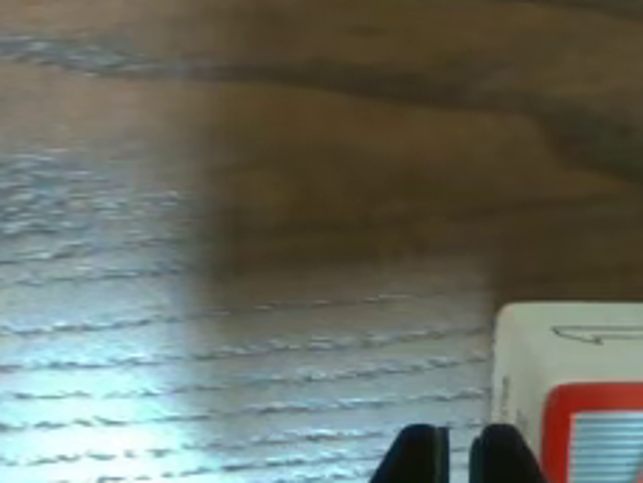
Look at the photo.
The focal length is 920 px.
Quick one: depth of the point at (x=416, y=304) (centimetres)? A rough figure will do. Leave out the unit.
12
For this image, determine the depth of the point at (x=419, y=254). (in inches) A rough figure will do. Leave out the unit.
5
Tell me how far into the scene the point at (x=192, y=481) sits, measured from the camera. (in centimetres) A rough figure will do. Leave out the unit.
13
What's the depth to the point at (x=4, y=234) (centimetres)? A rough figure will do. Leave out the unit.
12
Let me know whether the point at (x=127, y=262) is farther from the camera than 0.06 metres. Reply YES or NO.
YES
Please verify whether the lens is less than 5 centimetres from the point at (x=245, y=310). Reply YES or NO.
NO
